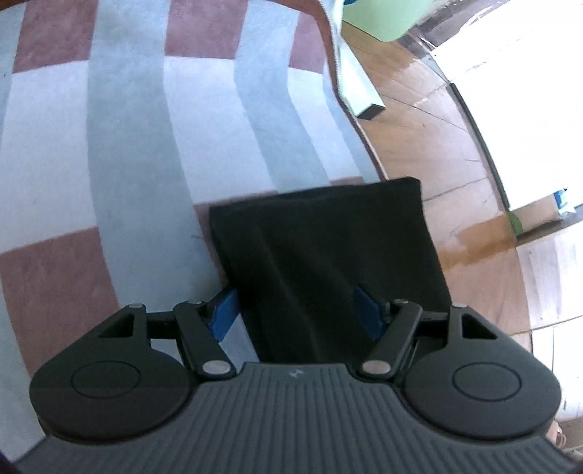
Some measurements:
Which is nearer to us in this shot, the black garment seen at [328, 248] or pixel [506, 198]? the black garment seen at [328, 248]
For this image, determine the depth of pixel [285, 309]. 16.4 cm
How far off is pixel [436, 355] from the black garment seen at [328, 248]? 14.4 cm
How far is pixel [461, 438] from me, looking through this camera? 3.7 cm
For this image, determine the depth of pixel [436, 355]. 6.3 cm
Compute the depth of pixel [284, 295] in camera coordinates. 16.6 cm
